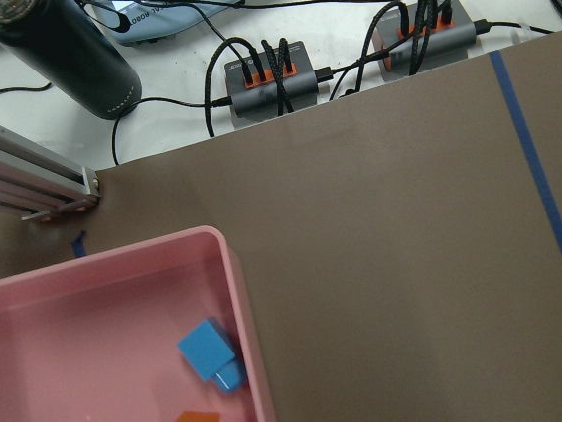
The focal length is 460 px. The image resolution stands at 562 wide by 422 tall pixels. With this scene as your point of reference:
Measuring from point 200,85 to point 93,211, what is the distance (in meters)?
0.208

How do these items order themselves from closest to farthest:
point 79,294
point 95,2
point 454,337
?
point 454,337 → point 79,294 → point 95,2

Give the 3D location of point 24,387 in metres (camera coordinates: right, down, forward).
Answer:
(-0.223, 0.154, 0.394)

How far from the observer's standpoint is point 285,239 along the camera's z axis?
1.306ft

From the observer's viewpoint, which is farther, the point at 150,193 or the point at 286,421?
the point at 150,193

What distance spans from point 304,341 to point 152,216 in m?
0.172

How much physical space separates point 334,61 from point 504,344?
343 mm

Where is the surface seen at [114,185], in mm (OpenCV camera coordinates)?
(-151, -23, 415)

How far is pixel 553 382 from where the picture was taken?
0.363 metres

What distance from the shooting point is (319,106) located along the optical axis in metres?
0.414

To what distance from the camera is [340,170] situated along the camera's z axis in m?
0.404

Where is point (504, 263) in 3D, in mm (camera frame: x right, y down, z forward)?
(184, 43, 380)

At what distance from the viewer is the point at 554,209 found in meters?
0.384

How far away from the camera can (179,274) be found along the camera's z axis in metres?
0.399

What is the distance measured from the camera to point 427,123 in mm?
404

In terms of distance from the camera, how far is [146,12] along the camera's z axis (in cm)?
52.4

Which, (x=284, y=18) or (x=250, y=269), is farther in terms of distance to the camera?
(x=284, y=18)

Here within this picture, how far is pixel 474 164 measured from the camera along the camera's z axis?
0.395 metres

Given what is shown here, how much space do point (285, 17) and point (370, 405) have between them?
1.413 ft

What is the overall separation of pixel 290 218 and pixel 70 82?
25.7cm

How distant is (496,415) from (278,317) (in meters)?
0.188

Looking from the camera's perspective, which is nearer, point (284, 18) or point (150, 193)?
point (150, 193)

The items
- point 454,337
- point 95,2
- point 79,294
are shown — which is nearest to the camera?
point 454,337
